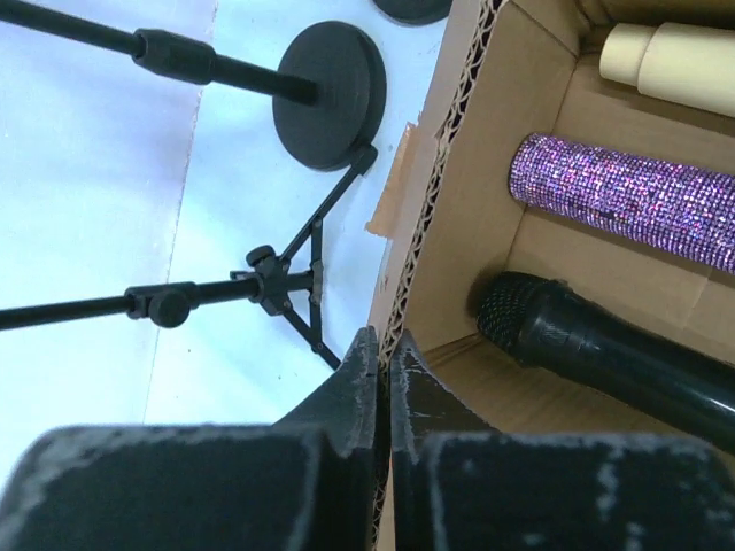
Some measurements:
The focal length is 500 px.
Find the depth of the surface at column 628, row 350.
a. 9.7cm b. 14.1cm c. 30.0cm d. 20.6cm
d.
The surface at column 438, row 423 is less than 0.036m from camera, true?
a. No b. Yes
a.
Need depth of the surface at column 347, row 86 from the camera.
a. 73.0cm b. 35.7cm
b.
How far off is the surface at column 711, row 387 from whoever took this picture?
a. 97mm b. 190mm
b.
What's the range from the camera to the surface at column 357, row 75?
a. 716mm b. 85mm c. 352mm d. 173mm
c.
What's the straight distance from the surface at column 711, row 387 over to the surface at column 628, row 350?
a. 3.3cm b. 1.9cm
a.
